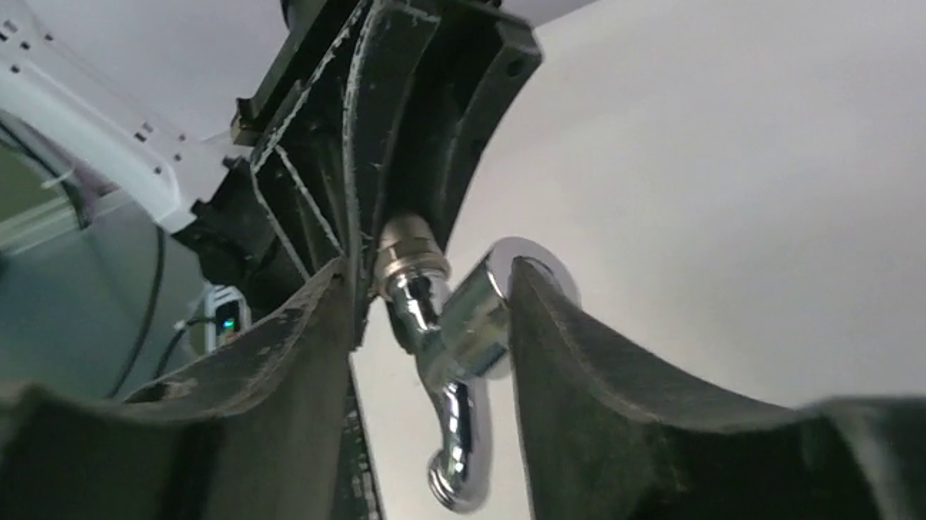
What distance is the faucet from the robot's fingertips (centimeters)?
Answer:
2.9 cm.
